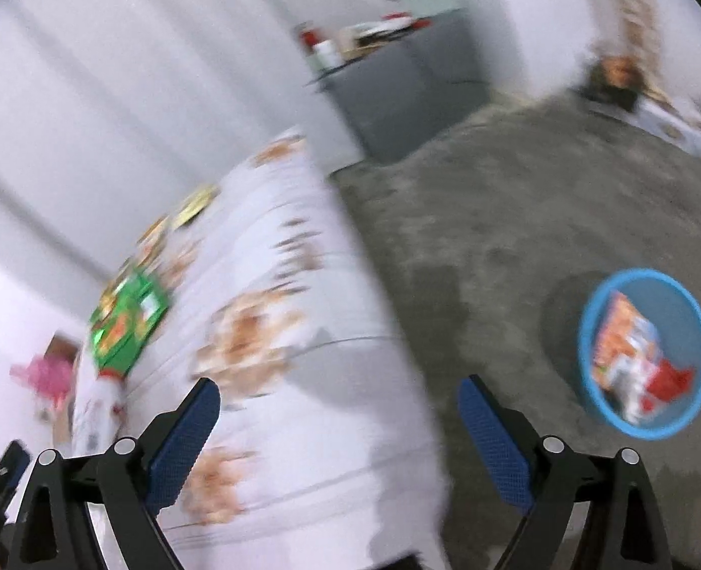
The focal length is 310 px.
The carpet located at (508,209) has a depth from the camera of 73.6 cm.
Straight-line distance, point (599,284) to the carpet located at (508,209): 31.9 cm.
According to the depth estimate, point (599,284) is 51.9 cm from the camera.
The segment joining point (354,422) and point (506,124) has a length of 112.3 cm.
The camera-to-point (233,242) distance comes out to 34.0 cm.
